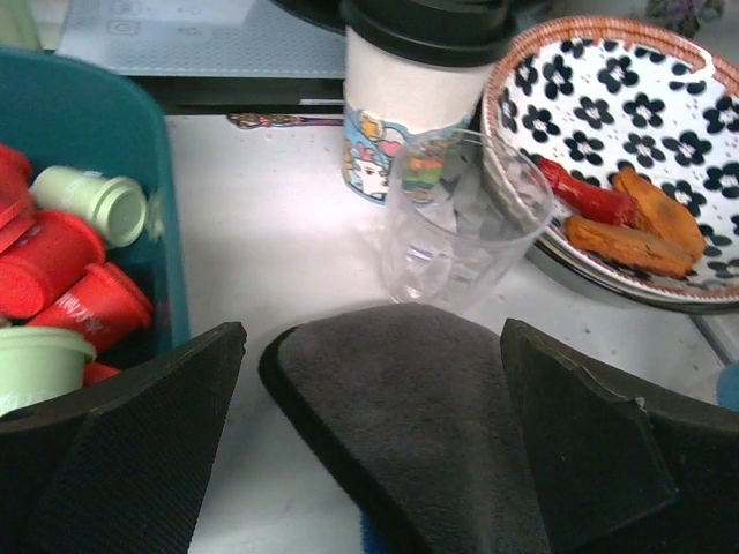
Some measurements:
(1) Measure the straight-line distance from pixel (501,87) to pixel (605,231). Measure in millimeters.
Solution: 107 millimeters.
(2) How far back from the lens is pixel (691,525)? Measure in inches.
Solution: 2.5 inches.
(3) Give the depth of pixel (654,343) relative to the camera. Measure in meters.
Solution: 0.257 meters.
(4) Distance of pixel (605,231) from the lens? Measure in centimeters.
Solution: 24.1 centimeters.
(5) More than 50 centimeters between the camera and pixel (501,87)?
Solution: No.
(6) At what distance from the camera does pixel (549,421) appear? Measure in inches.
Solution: 4.3 inches.
